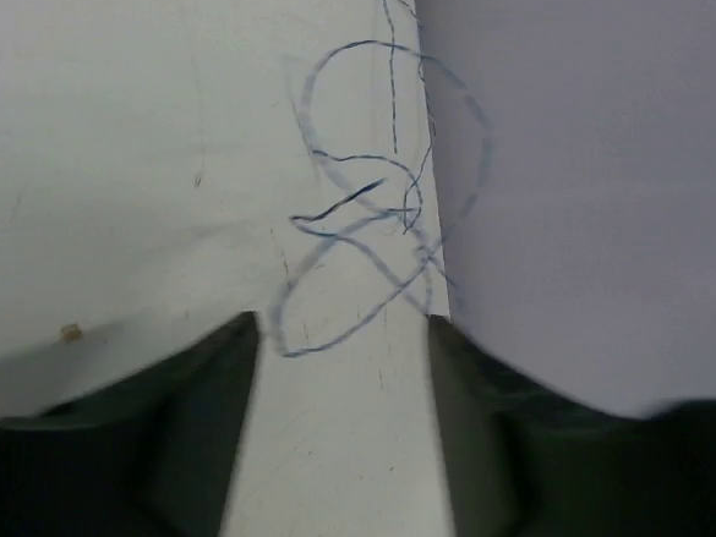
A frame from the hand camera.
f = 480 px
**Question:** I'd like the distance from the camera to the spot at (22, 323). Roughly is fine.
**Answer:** 13 cm

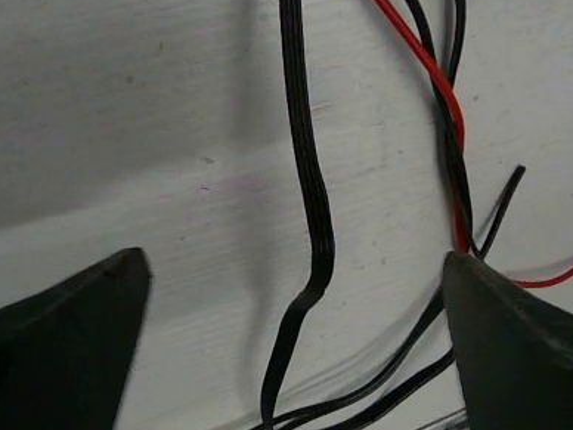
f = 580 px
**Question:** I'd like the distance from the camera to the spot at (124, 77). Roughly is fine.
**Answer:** 15 cm

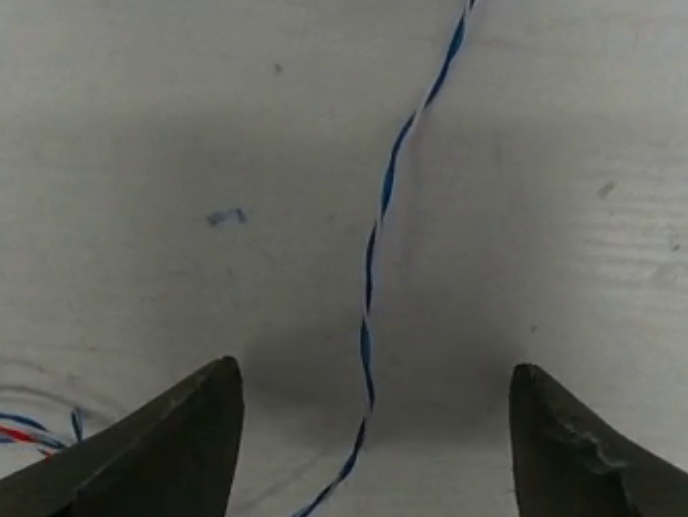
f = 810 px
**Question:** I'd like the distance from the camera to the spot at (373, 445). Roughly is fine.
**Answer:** 16 cm

